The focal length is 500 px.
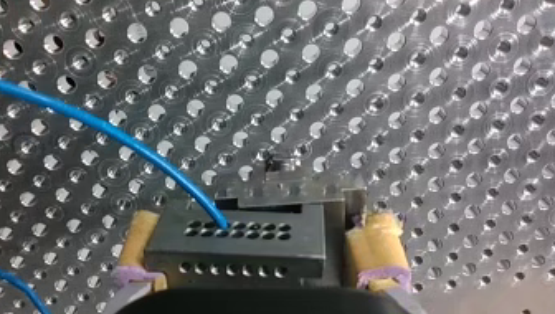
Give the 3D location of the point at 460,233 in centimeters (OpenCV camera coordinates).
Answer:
(10.4, 4.4, 29.0)

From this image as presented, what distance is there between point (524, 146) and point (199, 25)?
179mm

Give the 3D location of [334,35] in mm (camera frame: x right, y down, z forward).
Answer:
(27, -58, 238)

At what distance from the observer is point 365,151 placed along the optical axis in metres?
0.265

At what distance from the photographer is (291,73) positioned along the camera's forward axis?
0.804ft

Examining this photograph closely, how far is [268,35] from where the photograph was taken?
0.777ft

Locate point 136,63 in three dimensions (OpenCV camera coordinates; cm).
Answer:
(-6.9, -4.5, 24.0)

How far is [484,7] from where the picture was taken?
0.772 ft

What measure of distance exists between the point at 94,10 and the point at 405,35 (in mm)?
147

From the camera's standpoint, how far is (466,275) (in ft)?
0.991

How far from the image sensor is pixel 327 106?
0.831 ft

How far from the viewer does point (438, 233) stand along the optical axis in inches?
11.43

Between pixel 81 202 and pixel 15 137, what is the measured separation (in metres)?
0.047

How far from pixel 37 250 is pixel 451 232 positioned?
0.781 ft

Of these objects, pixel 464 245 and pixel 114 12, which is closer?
pixel 114 12

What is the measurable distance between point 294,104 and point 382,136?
0.162ft

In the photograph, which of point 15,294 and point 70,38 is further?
point 15,294

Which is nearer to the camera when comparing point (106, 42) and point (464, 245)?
point (106, 42)

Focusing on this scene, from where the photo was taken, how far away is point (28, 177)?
260 mm

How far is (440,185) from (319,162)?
0.069 metres

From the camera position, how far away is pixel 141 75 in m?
0.243
